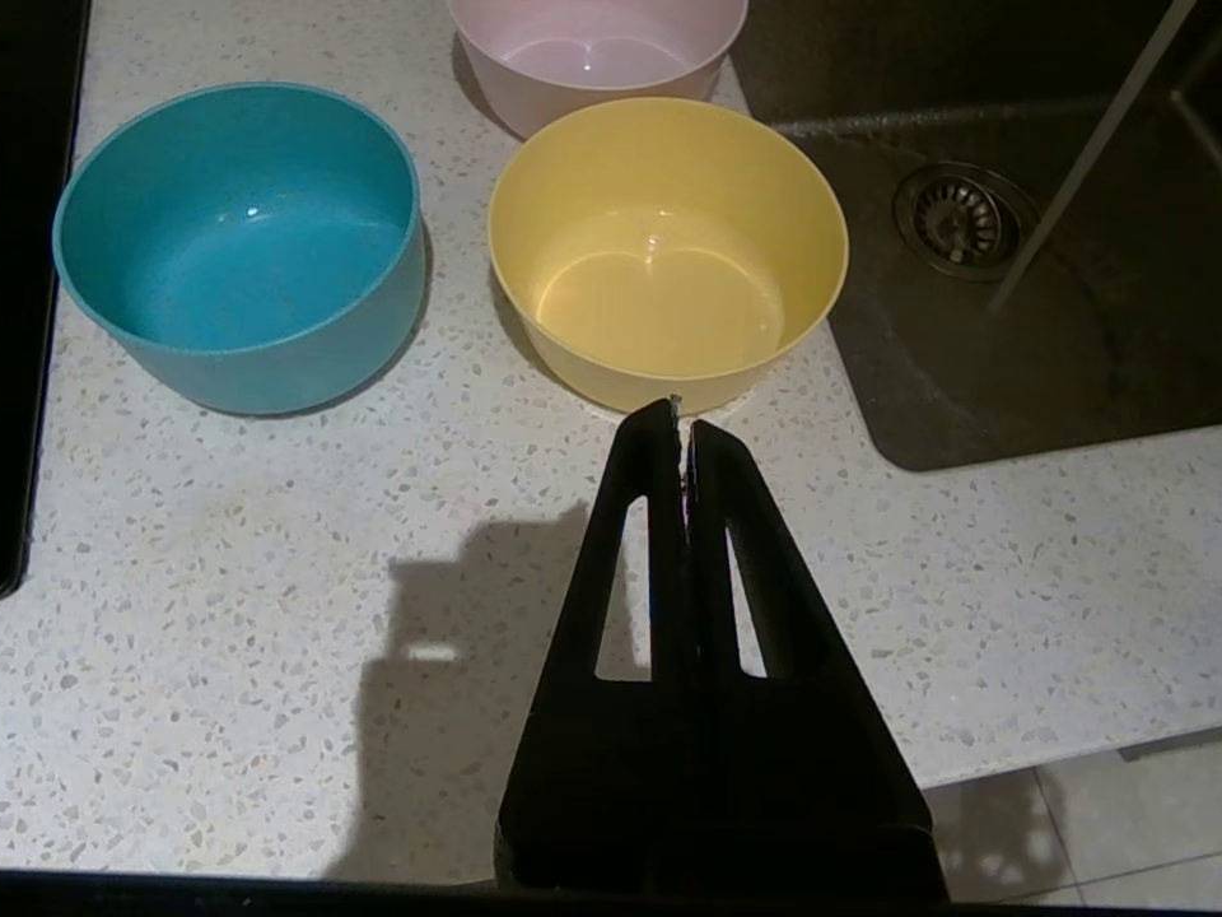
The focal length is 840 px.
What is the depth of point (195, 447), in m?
0.30
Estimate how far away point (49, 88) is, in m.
0.36
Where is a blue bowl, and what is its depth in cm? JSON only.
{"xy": [243, 243], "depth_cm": 32.7}
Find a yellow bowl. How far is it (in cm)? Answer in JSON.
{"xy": [668, 247], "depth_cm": 33.8}
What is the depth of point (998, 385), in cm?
32.9
